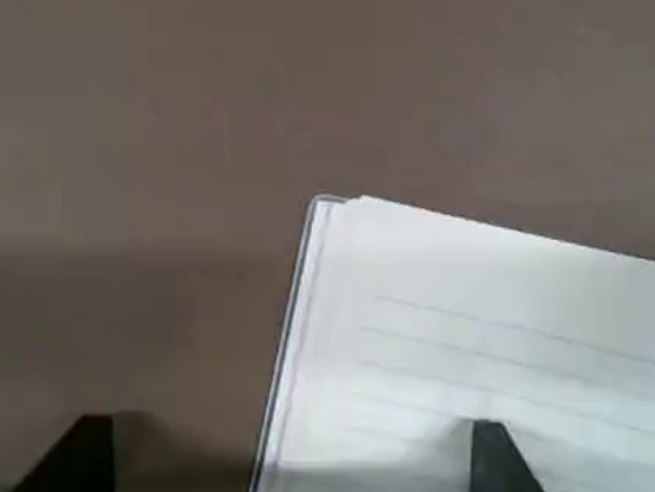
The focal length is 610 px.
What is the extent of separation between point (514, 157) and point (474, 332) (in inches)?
1.70

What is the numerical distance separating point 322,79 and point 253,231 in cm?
4.1

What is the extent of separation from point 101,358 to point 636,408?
0.13 meters

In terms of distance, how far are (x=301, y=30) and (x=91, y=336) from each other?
0.301 feet

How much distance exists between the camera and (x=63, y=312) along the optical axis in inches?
5.96

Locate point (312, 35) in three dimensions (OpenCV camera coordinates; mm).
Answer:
(-4, -52, 148)

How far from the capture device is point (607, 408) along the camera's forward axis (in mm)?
141

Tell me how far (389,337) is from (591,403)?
0.05 metres

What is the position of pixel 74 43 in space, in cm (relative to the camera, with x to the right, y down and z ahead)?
(-6.3, -5.1, 15.0)

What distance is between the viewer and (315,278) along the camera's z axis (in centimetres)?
14.6

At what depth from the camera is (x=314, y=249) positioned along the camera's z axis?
14.7 centimetres

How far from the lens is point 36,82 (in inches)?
5.92

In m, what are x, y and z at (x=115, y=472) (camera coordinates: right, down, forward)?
(-0.051, 0.054, 0.146)

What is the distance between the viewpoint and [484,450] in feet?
0.42

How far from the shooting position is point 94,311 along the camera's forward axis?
0.496 ft

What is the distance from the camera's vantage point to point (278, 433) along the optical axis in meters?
0.15

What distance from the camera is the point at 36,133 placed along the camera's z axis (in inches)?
5.93
